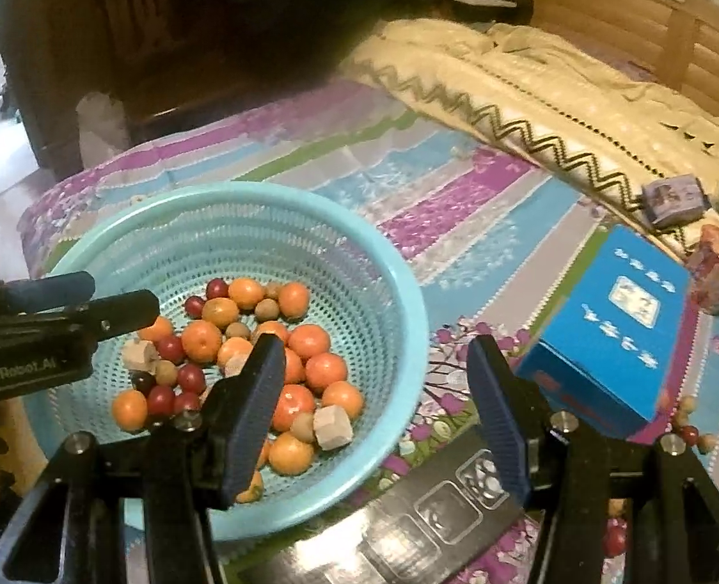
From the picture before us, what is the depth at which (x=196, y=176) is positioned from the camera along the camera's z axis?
1.933ft

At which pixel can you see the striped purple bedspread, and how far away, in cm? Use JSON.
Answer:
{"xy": [505, 221], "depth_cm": 57.0}

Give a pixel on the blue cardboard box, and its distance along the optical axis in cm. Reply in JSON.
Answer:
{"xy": [607, 343], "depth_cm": 19.1}

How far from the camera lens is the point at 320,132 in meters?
0.704

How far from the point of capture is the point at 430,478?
22.7 centimetres

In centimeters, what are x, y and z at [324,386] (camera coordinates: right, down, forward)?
(-3.2, 8.6, 34.9)

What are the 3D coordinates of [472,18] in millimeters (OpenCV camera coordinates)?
(446, -1068, 1230)

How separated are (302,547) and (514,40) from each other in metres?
1.448

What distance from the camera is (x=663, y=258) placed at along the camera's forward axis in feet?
0.829

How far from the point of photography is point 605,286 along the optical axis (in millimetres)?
224

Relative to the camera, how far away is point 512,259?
0.515 metres

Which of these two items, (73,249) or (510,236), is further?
(510,236)

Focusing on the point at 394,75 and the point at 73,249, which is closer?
the point at 73,249

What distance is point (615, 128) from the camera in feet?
2.377

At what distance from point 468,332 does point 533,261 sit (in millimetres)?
173

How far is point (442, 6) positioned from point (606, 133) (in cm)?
89.8

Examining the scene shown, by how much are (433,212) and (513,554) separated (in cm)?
46.9

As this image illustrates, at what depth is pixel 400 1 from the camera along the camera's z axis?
1147 millimetres

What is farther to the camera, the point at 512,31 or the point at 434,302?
the point at 512,31
